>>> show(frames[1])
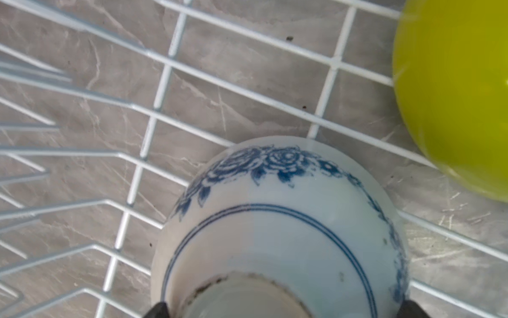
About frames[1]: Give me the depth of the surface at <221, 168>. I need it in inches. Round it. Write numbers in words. four inches
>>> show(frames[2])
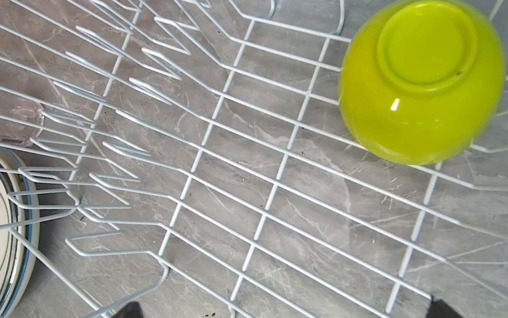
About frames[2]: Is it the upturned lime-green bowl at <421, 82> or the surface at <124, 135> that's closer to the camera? the upturned lime-green bowl at <421, 82>
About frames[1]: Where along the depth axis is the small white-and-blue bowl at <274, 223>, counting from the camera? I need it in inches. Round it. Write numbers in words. three inches
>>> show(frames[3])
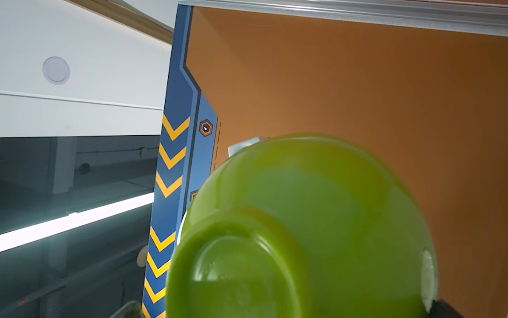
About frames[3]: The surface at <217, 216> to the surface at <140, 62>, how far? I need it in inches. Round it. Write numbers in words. ninety-one inches
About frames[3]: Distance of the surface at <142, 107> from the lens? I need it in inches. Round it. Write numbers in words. ninety-two inches
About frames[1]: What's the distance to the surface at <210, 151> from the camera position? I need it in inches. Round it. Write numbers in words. seven inches
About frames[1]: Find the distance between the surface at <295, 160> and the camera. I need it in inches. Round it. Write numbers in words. four inches
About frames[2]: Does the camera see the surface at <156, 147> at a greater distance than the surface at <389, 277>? yes
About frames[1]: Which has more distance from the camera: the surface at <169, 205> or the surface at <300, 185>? the surface at <169, 205>
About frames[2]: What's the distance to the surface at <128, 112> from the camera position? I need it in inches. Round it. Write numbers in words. fourteen inches
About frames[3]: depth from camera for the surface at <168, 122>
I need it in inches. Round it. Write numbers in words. thirty-five inches
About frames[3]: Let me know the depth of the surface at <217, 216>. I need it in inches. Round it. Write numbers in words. three inches
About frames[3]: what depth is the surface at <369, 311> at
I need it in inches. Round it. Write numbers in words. three inches
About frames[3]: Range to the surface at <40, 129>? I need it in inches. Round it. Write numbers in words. sixty-nine inches
